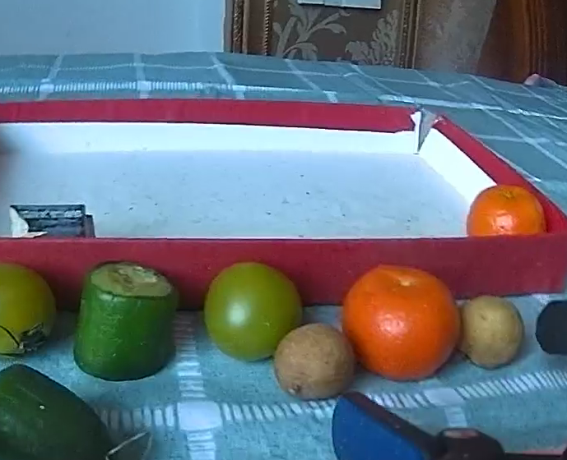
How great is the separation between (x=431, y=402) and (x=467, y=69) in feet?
3.925

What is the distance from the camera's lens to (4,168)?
0.335 metres

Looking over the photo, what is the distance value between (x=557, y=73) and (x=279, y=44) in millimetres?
677

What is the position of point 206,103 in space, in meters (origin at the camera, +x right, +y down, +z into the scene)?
(-0.048, -0.082, 0.390)

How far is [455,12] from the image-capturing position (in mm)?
1196

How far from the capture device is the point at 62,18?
2.724ft

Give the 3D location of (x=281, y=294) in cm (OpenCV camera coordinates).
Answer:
(-0.1, 2.2, 21.0)

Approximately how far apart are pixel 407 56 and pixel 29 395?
1069 millimetres

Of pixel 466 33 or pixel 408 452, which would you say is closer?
pixel 408 452

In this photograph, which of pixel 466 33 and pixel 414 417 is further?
pixel 466 33

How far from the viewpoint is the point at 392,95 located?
0.623m

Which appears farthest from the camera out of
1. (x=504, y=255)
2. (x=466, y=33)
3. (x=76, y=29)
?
(x=466, y=33)

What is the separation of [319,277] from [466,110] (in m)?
0.435

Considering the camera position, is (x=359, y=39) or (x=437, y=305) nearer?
(x=437, y=305)

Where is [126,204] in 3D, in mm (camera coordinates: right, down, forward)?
(-80, -13, 307)

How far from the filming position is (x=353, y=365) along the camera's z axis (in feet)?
0.658

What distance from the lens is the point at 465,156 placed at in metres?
0.392

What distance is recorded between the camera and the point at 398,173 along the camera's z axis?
40.2cm

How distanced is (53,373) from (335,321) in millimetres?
111

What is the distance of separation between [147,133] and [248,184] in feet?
0.260

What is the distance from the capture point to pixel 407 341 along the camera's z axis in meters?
0.204

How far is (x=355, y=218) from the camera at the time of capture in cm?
33.4

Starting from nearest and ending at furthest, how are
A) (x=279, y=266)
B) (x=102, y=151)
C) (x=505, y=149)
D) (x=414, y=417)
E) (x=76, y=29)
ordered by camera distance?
(x=414, y=417) < (x=279, y=266) < (x=102, y=151) < (x=505, y=149) < (x=76, y=29)
